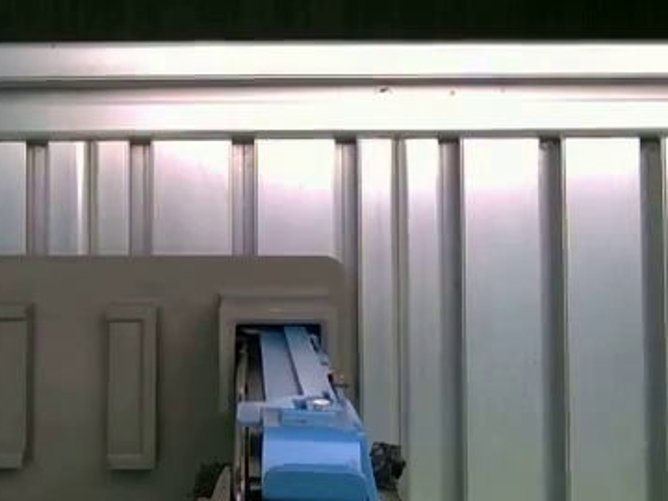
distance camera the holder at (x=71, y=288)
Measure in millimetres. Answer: 263 millimetres
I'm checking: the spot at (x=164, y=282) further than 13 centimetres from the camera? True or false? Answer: True
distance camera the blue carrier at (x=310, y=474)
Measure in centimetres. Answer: 13.0 centimetres
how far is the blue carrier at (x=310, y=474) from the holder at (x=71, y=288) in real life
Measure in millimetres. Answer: 164 millimetres
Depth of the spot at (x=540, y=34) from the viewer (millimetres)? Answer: 1076 millimetres
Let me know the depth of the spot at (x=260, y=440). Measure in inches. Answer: 5.6 inches
